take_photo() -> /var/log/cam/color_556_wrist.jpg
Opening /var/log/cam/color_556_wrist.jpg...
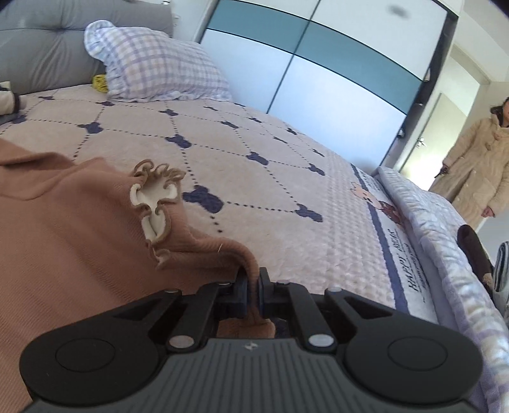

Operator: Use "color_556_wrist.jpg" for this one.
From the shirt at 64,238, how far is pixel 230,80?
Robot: about 169.3 cm
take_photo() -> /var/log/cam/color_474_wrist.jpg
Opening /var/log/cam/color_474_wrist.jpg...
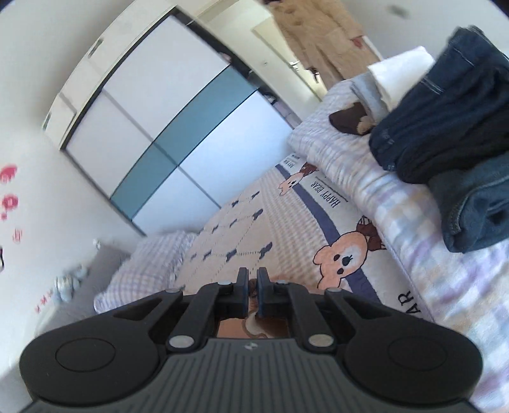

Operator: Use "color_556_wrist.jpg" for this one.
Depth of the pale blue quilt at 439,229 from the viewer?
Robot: about 45.5 cm
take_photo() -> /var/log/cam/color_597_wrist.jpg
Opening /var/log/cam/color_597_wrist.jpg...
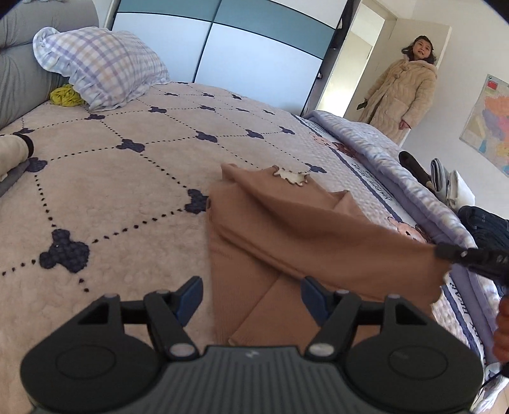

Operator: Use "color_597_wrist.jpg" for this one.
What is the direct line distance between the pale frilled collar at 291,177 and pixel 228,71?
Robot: about 137.2 cm
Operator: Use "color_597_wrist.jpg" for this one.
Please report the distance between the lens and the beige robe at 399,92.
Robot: about 137.0 cm
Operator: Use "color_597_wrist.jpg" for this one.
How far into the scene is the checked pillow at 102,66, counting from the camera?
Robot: about 46.8 cm
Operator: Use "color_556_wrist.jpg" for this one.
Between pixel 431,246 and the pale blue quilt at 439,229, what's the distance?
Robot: about 10.8 cm
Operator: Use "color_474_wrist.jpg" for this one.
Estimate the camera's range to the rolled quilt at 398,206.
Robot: about 24.7 cm
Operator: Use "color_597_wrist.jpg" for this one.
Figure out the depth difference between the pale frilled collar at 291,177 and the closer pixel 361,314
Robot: about 41.0 cm
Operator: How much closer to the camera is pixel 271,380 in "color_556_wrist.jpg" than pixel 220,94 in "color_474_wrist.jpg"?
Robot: 159.1 cm
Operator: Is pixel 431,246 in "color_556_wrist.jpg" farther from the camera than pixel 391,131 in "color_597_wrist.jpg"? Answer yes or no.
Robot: no
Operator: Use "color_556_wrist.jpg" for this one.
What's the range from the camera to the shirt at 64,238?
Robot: about 14.9 cm
